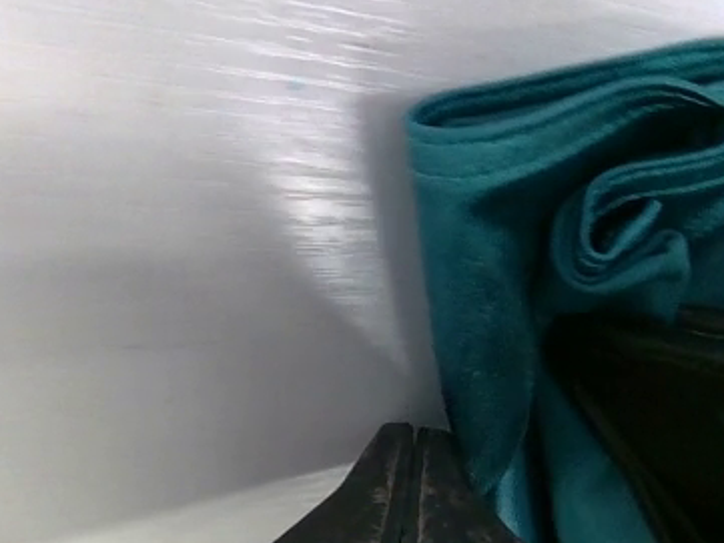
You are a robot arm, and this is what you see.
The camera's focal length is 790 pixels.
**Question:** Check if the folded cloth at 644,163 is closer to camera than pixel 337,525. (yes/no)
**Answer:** No

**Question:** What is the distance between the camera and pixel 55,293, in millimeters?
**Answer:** Roughly 116 mm from the viewpoint.

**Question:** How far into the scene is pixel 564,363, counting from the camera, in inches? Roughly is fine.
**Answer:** Estimated at 5 in.

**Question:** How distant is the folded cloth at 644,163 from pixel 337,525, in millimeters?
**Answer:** Best guess: 70 mm.

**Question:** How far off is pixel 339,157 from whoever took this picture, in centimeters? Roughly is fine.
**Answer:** Around 12 cm.

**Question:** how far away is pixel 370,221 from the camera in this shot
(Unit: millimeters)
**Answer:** It's roughly 127 mm from the lens.

